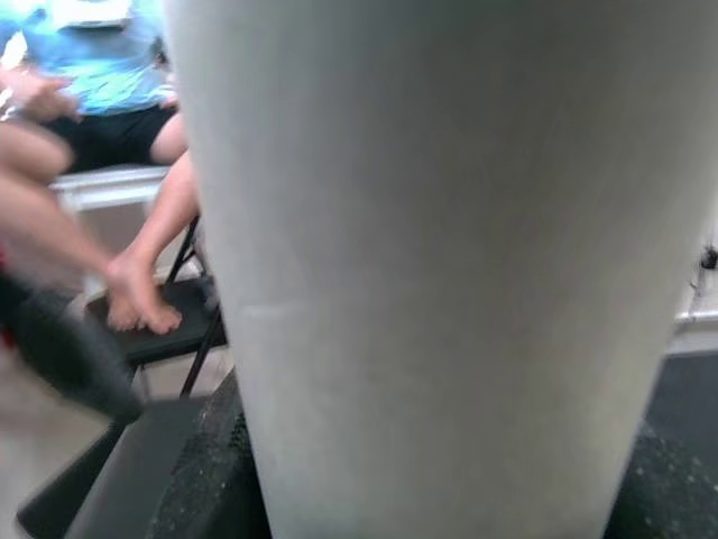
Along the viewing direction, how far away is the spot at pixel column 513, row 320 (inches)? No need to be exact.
2 in

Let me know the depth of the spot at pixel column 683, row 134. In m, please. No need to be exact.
0.05 m

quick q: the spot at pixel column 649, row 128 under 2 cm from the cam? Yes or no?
no

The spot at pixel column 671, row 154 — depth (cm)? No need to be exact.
5 cm

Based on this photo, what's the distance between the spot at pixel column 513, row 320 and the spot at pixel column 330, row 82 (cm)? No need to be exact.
3 cm

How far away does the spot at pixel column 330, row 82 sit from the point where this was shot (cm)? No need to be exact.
4 cm

